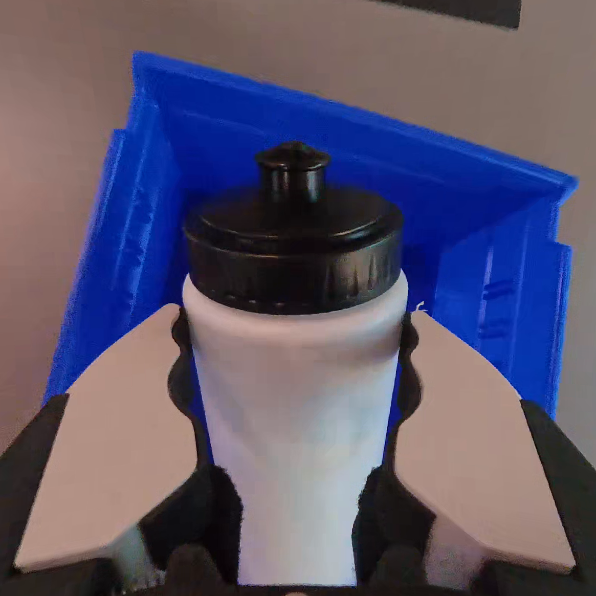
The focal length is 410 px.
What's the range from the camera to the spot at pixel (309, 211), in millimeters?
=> Around 111 millimeters.
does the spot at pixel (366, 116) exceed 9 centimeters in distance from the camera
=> yes
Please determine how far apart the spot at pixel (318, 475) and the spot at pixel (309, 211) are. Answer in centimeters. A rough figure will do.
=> My estimate is 8 centimeters.
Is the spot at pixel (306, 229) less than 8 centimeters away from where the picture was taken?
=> no
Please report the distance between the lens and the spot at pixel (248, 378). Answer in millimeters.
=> Looks like 115 millimeters.
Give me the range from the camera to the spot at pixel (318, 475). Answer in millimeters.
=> I'd say 131 millimeters.
